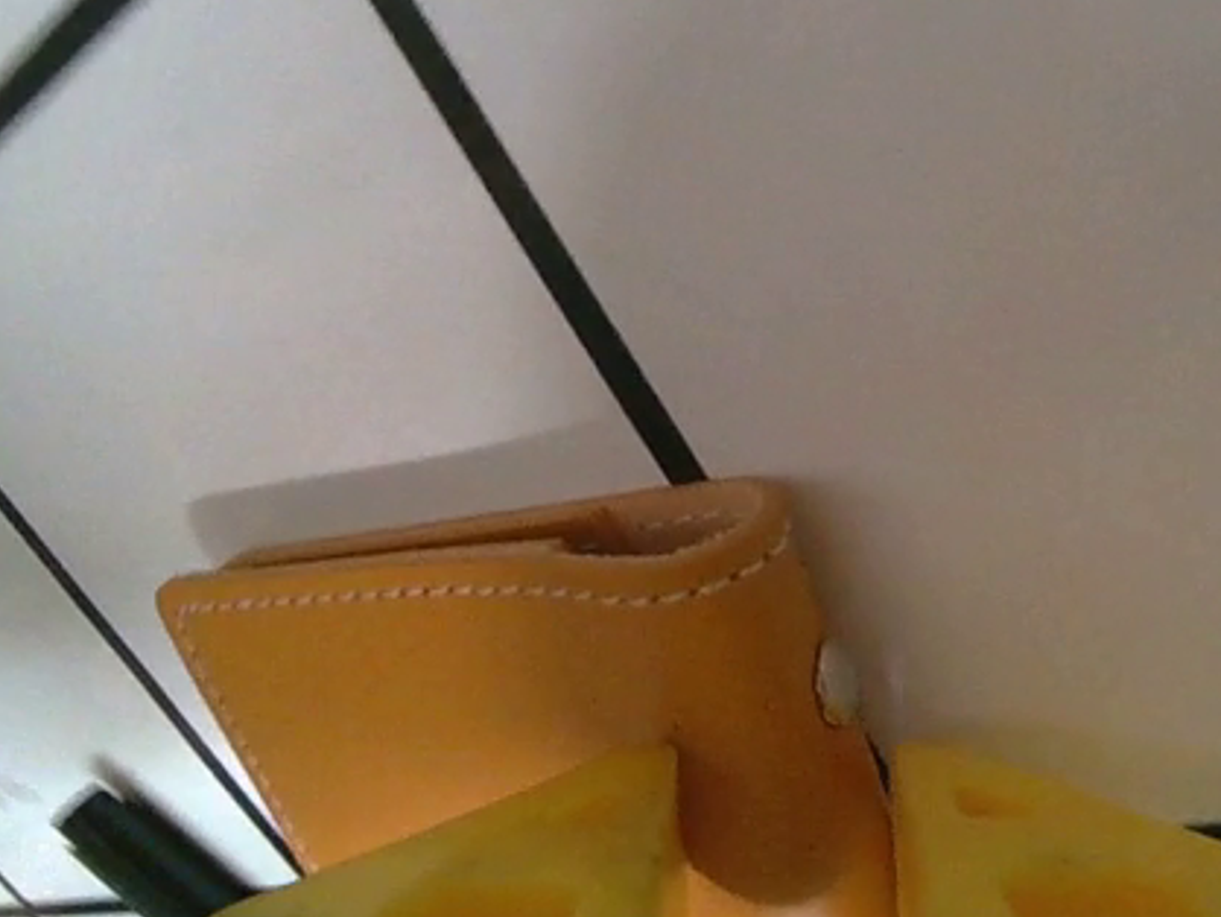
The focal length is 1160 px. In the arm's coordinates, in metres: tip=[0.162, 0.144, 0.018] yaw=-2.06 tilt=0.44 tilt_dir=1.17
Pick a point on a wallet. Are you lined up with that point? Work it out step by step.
Wallet: pixel (515, 678)
Going straight down, the gripper lands at: (787, 808)
Gap right in the picture ≈ -0.024 m
Gap up in the picture ≈ 0.007 m
Picture right, in the arm's axes = (cos(yaw), sin(yaw)) = (cos(-2.06), sin(-2.06)) = (-0.470, -0.883)
Picture up, in the arm's axes = (-sin(yaw), cos(yaw)) = (0.883, -0.470)
Move = gap right · picture right + gap up · picture up = -0.024 · (-0.470, -0.883) + 0.007 · (0.883, -0.470) = (0.017, 0.018) m
New position = tip + move = (0.162, 0.144) + (0.017, 0.018) = (0.179, 0.162) m
Distance to move = √(0.017² + 0.018²) = 0.025 m
Lined up (within 0.02 m)? 0.025 ≥ 0.02, so no
